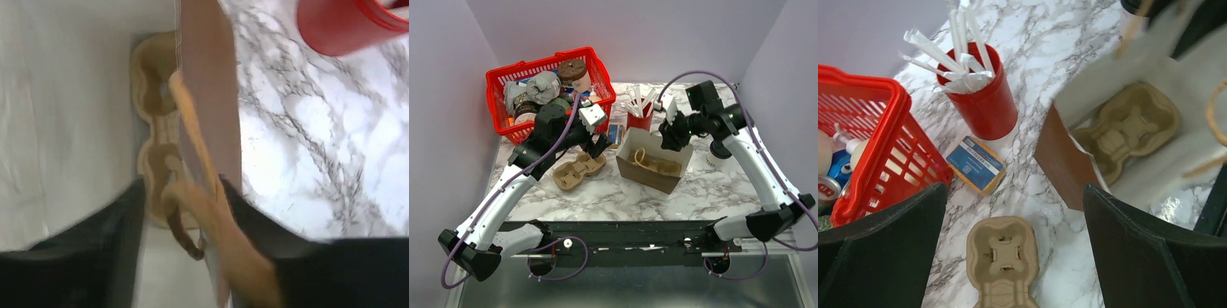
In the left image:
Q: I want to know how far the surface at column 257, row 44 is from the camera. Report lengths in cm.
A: Approximately 39.1 cm.
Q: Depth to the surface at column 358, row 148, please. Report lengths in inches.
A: It's 16.4 in away.
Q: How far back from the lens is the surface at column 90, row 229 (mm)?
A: About 87 mm.
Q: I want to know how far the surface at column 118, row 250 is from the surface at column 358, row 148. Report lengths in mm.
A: About 397 mm apart.
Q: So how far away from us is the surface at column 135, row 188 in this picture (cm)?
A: 13.4 cm or so.
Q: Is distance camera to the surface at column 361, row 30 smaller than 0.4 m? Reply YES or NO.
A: YES.
